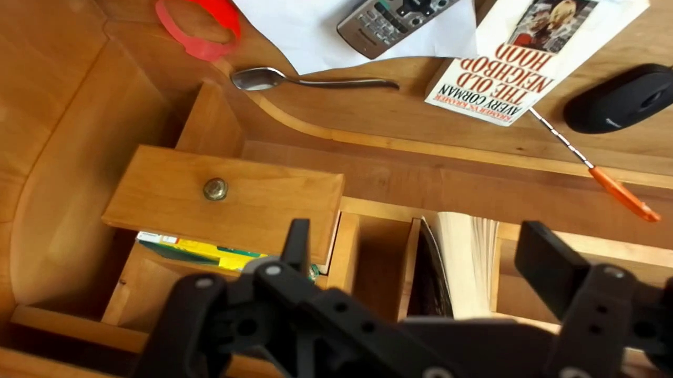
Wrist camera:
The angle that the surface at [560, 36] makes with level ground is 2 deg.
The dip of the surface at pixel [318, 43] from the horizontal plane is 5 deg.
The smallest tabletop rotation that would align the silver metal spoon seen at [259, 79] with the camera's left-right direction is 5 deg.
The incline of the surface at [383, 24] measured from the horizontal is 5 deg.
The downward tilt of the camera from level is 24 deg.
